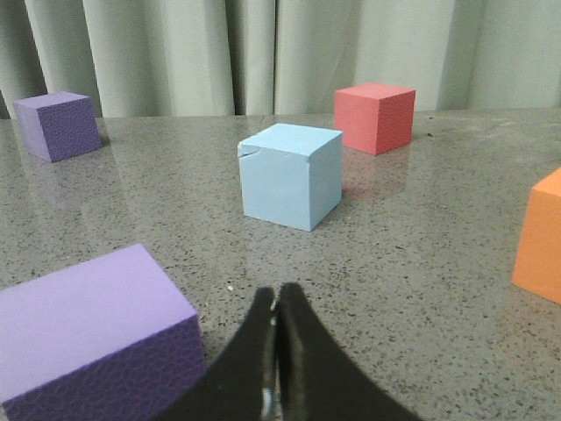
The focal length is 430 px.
How far off is the spot at pixel (20,188) from whoever took this picture (cm)? Just the number.
=> 41.3
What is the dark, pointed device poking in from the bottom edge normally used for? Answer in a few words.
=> Grasping and picking up objects
The purple cube seen at (93,338): less than 7 cm from camera? (Y/N)
=> N
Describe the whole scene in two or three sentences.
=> Five plain colored blocks are spread out on a speckled gray-brown surface: two purple, one light blue, one red and one orange. A dark gripper pokes in from the bottom edge. Behind the surface is a pale, vertically pleated backdrop.
Compute the depth of the spot at pixel (16,174) in camera coordinates. [cm] Just the number.
=> 44.4
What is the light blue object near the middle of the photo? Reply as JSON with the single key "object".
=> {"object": "cube-shaped block"}
